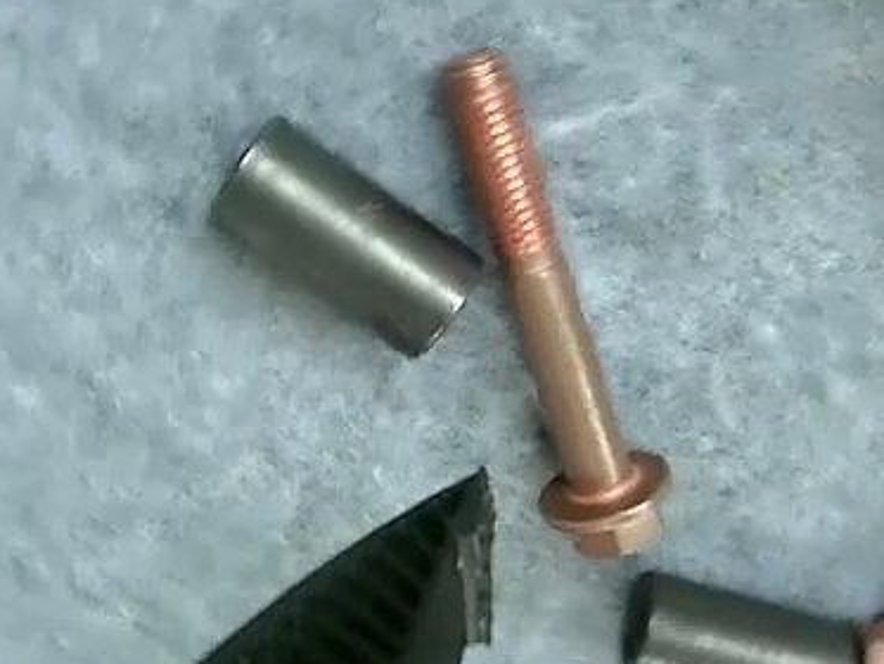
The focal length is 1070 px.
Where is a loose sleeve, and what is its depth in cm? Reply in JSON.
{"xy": [340, 235], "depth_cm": 13.9}
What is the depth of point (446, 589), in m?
0.120
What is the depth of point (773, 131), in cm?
14.8
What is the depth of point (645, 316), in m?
0.159
